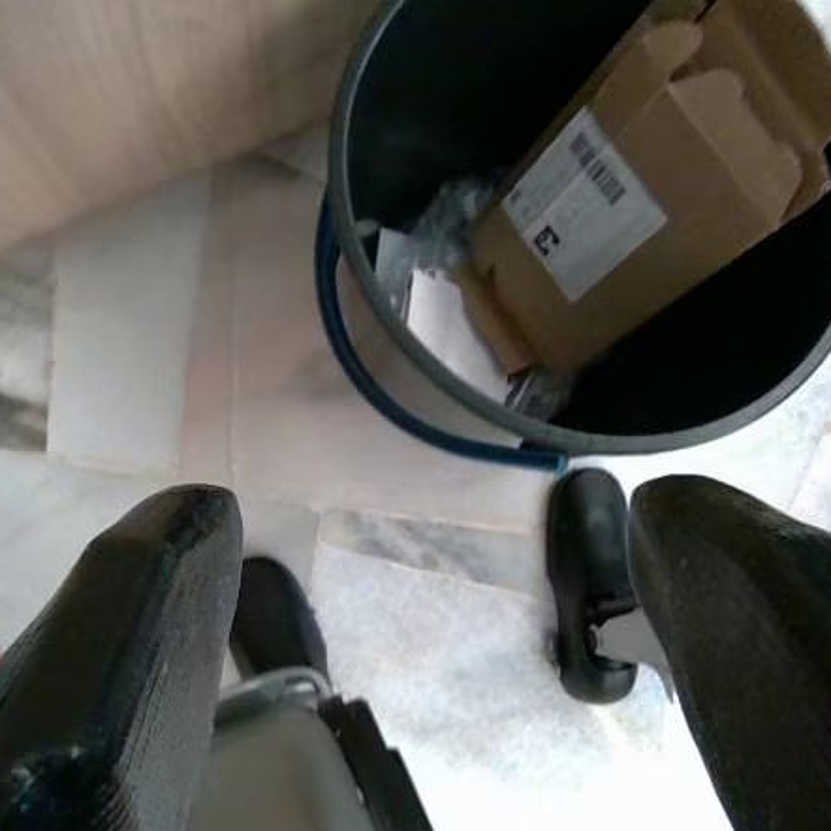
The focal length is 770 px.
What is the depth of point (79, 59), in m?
0.382
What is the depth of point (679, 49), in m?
0.418
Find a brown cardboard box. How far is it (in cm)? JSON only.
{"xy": [683, 155], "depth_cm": 43.2}
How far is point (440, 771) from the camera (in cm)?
62.1
